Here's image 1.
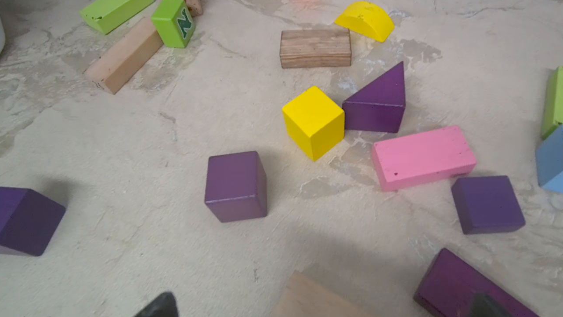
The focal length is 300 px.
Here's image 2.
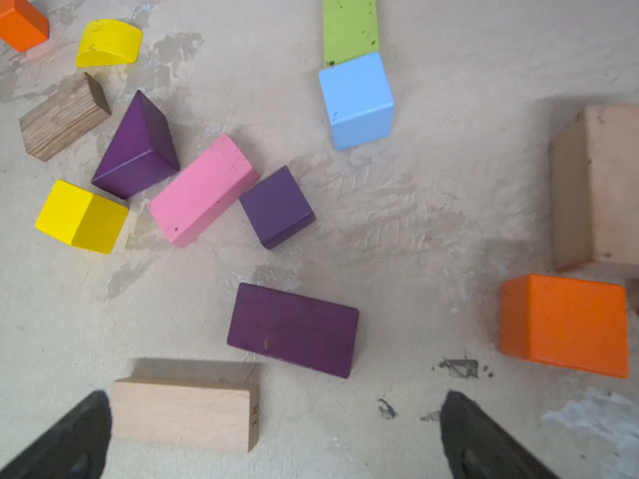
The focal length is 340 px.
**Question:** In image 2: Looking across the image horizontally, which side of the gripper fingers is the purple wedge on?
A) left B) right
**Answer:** A) left

